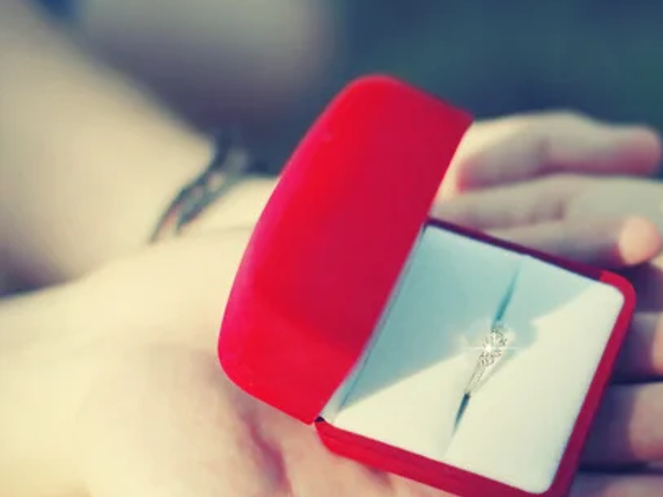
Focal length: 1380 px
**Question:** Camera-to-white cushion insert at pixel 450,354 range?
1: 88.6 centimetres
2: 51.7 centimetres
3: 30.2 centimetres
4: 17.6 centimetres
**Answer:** 3: 30.2 centimetres

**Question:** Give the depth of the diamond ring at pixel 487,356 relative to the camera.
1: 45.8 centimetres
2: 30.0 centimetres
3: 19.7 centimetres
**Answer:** 2: 30.0 centimetres

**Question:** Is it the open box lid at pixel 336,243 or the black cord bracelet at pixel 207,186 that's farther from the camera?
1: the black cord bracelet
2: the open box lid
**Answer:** 1: the black cord bracelet

